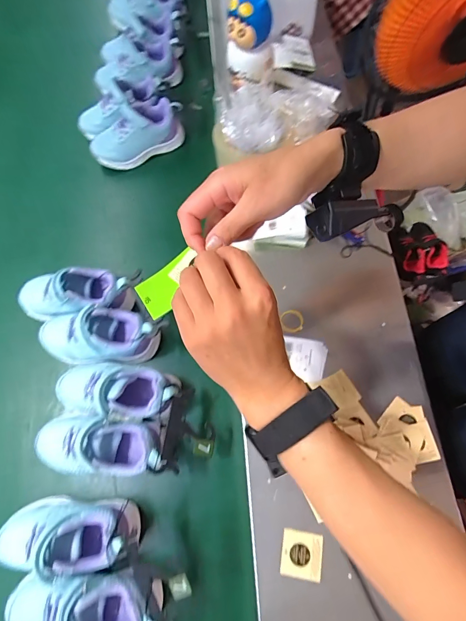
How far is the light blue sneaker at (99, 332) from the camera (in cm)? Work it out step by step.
Opposite edges: (38, 337), (160, 333)
Actual span across the line of sight ~ 17.0 cm
Apparent span = sqrt((160 - 38)**2 + (337 - 333)**2) = 122 px
Focal length ~ 330 px
Distance from the camera = focal length * actual span / apparent span = 330 * 17.0 / 122 = 46.0 cm
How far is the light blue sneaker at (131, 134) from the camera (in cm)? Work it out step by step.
Opposite edges: (91, 154), (176, 115)
Actual span across the line of sight ~ 16.7 cm
Apparent span = sqrt((176 - 91)**2 + (154 - 115)**2) = 94 px
Distance from the camera = focal length * actual span / apparent span = 330 * 16.7 / 94 = 58.6 cm
